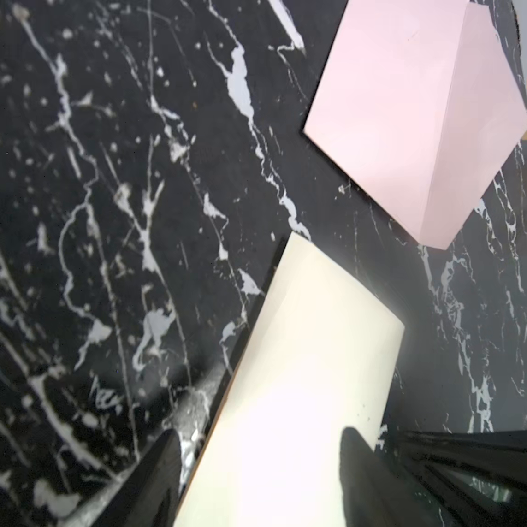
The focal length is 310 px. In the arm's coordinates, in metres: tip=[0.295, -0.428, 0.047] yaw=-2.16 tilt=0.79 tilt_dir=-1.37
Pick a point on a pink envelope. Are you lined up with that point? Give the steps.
Pink envelope: at (417, 116)
Spot straight below the gripper: (214, 411)
Offset right in the image ≈ 0.146 m
Offset up in the image ≈ 0.154 m
Image right, in the arm's axes = (cos(yaw), sin(yaw)) = (cos(-2.16), sin(-2.16)) = (-0.556, -0.831)
Image up, in the arm's axes = (-sin(yaw), cos(yaw)) = (0.831, -0.556)
Move = offset right * image right + offset up * image up = 0.146 * (-0.556, -0.831) + 0.154 * (0.831, -0.556) = (0.047, -0.207) m
New position = tip + move = (0.295, -0.428) + (0.047, -0.207) = (0.342, -0.635) m
Length of the move = sqrt(0.047^2 + (-0.207)^2) = 0.212 m
Lined up (within 0.02 m)? 0.212 >= 0.02, so no
